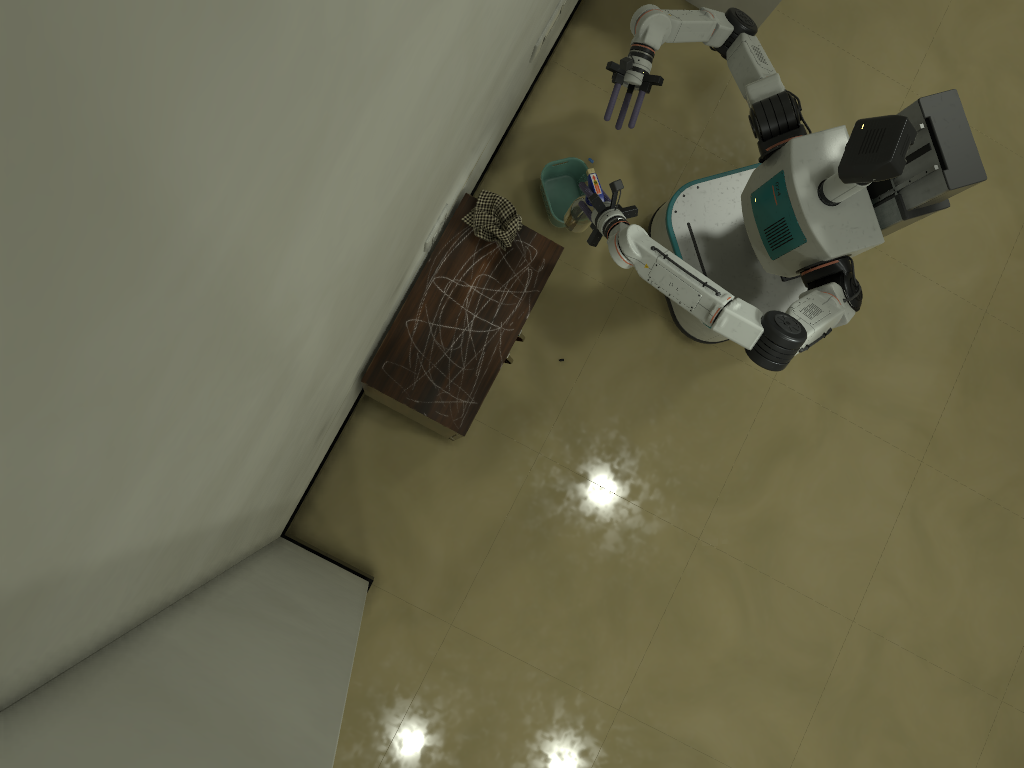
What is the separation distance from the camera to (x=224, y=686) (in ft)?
3.310

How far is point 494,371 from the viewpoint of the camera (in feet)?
7.329

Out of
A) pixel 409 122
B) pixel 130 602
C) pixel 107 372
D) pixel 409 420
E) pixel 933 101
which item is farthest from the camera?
pixel 409 420

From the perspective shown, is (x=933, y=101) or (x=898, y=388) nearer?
(x=933, y=101)

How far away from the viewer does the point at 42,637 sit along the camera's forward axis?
2.295 ft

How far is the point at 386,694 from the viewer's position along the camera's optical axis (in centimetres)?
249.9

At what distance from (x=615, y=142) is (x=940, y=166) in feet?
3.939

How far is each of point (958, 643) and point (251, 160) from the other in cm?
296.3

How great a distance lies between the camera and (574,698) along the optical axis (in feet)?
8.462

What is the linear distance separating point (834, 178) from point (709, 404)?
988 millimetres

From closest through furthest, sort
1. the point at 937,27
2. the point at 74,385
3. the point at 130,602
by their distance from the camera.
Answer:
the point at 74,385 < the point at 130,602 < the point at 937,27

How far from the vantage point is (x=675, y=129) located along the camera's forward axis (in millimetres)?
2821

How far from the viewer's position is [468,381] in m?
2.221

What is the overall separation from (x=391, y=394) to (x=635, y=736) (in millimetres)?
1359

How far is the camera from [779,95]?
206.3 centimetres

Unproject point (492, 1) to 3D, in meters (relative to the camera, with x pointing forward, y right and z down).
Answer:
(1.190, -0.028, -0.554)

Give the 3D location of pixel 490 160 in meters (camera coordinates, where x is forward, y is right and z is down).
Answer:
(2.631, -0.069, -0.715)

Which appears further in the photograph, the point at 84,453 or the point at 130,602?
the point at 130,602

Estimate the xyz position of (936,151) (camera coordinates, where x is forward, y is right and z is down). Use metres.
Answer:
(1.926, 0.994, -0.544)

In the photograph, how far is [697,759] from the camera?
2.616 meters

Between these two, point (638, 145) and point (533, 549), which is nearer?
point (533, 549)

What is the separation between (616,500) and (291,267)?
6.402 ft

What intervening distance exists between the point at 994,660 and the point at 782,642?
2.515ft
